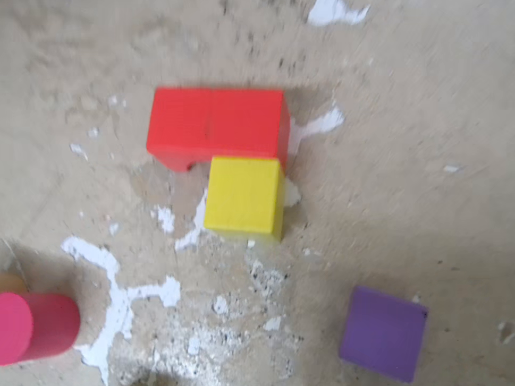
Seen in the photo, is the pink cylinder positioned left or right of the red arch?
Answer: Left
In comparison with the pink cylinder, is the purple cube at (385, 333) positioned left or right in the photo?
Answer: Right
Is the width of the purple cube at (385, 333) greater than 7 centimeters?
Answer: No
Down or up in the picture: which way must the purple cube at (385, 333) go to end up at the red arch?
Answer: Up
